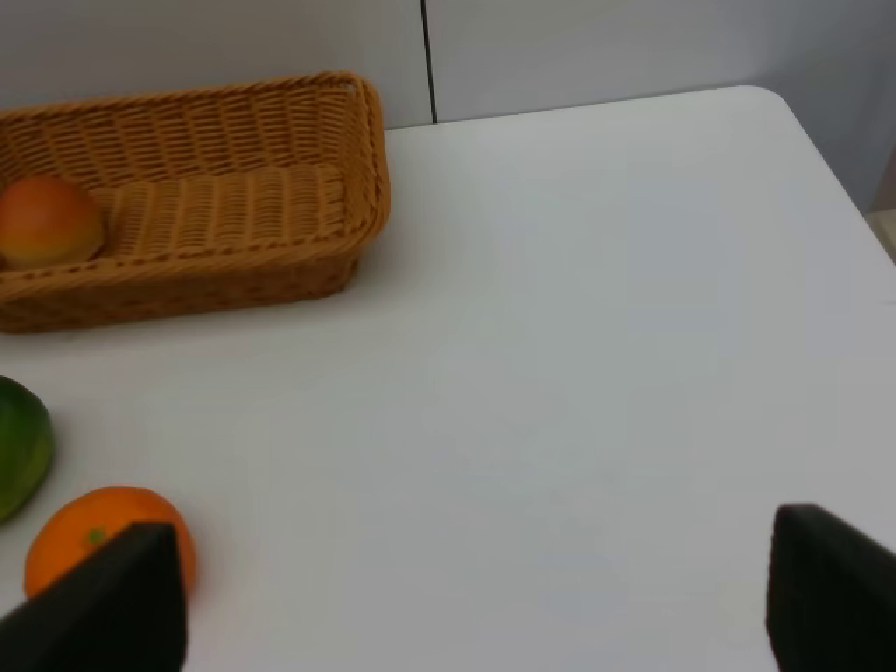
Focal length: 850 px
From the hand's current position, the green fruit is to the left.
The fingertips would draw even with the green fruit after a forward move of 29.2 cm.
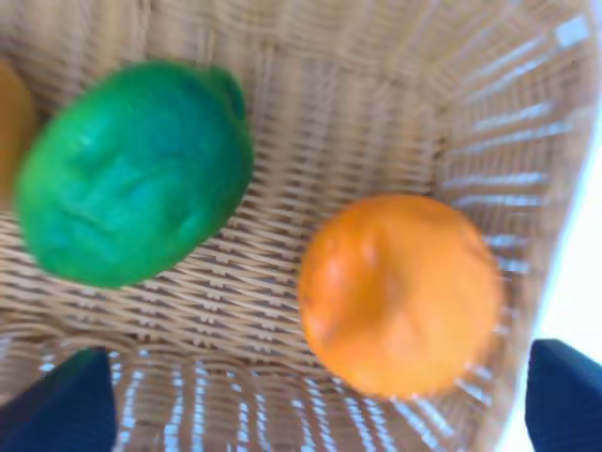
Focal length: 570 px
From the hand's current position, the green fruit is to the left.
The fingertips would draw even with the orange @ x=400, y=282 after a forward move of 7.5 cm.
